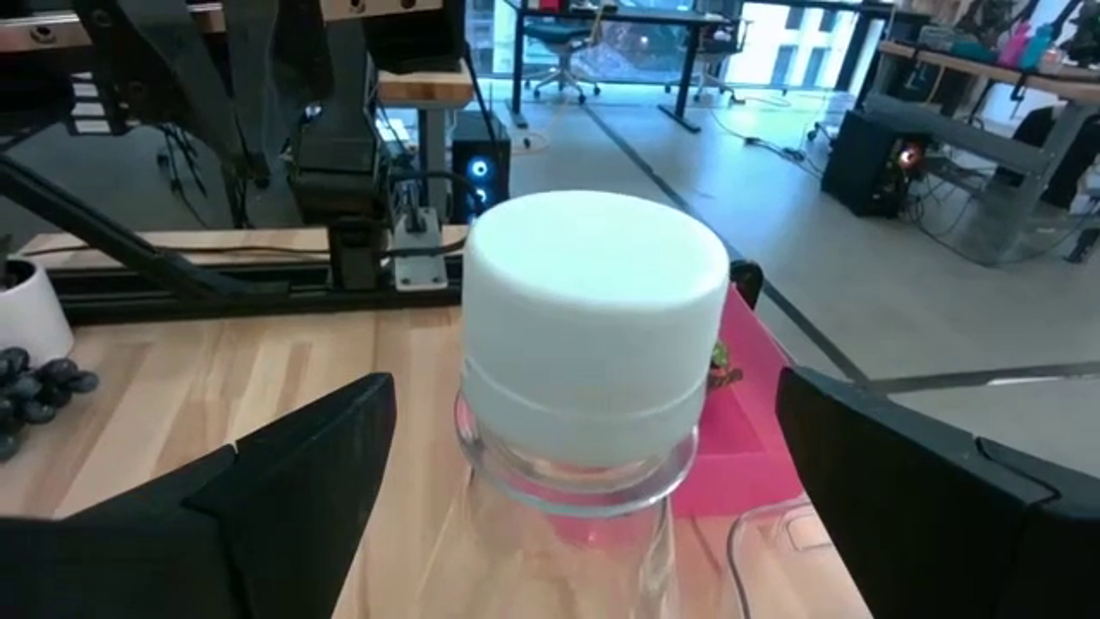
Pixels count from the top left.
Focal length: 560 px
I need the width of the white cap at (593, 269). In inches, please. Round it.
1 inch.
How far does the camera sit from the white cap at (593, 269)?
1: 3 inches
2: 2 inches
2
